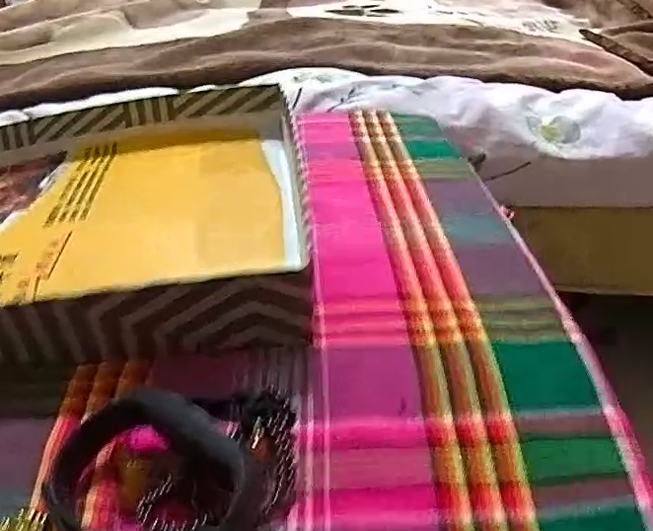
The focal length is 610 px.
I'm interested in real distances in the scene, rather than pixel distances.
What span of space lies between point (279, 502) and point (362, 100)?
53.7 cm

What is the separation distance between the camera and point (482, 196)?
33.2 cm

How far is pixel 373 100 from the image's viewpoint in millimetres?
640

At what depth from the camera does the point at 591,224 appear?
68.5cm

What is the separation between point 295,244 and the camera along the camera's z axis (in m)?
0.28

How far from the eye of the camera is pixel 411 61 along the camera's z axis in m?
0.81

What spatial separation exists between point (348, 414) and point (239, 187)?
6.90 inches

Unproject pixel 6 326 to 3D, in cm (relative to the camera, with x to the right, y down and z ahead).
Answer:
(-11.8, 1.8, 20.2)

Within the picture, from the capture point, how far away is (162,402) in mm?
170

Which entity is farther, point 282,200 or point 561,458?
point 282,200

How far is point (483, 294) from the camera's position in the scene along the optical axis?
0.835ft

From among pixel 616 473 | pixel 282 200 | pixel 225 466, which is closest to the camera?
pixel 225 466

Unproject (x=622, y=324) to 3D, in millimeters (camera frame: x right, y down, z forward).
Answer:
(555, 80, 1038)

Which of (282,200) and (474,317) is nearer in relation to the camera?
(474,317)

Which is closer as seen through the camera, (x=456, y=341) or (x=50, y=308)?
(x=50, y=308)

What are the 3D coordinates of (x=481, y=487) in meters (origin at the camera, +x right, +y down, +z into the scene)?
(0.049, 0.065, 0.172)

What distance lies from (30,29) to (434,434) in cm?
105.1

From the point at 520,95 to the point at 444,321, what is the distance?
536 millimetres

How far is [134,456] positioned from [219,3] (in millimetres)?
1136

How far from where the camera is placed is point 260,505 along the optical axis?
160mm

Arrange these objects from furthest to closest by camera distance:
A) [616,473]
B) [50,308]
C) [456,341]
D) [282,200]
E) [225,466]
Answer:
[282,200]
[456,341]
[50,308]
[616,473]
[225,466]

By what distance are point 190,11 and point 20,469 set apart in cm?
108.0

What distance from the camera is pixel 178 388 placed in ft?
0.69
